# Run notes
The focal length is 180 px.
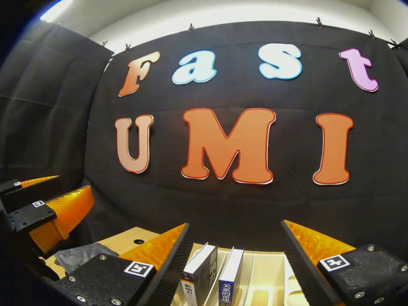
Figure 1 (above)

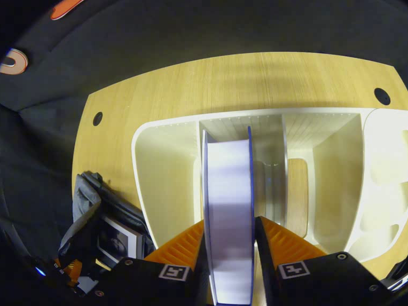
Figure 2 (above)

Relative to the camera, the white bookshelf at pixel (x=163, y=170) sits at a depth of 25 cm.
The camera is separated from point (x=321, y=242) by 21 cm.
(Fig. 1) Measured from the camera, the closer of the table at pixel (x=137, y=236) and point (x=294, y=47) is point (x=294, y=47).
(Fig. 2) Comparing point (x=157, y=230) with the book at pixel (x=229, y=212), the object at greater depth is point (x=157, y=230).
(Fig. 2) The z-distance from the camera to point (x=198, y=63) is 40 cm.
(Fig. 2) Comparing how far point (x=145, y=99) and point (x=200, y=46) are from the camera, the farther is point (x=145, y=99).
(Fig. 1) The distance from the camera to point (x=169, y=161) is 74 cm.
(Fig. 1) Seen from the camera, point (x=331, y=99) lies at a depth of 49 cm.
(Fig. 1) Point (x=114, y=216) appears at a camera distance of 92 cm.
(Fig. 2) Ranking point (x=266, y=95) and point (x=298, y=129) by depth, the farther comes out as point (x=266, y=95).
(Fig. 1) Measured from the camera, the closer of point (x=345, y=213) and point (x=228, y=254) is point (x=228, y=254).
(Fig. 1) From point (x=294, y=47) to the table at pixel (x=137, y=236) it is 127 cm.
